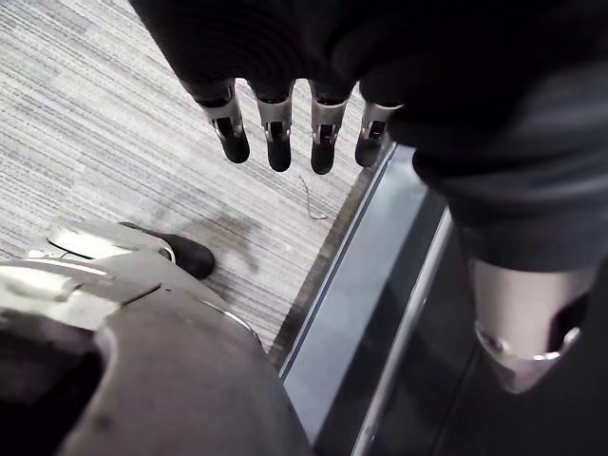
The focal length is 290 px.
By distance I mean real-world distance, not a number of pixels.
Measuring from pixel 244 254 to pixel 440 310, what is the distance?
0.379 meters

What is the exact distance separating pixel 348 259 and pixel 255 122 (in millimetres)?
336

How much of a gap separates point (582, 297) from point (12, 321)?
19.1 cm

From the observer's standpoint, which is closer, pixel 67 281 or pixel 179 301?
pixel 67 281

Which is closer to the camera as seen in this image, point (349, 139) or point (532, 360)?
point (532, 360)

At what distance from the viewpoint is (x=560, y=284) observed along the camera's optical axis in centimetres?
7.6

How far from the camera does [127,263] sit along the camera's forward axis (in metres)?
0.223

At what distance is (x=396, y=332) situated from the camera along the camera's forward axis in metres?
0.505

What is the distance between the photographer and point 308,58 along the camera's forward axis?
0.076 m

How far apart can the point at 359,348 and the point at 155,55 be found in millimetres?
643

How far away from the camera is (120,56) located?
20.48 inches

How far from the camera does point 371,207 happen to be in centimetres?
50.4

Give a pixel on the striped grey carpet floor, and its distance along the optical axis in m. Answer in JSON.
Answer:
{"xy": [96, 123], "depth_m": 0.507}

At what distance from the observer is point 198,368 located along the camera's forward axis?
0.379 ft

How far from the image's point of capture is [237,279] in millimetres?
554

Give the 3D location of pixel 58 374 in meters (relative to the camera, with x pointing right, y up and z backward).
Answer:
(-0.089, -0.048, -0.099)

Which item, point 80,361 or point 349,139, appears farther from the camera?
point 349,139

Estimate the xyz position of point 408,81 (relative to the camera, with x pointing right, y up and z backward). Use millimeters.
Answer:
(20, 33, -61)
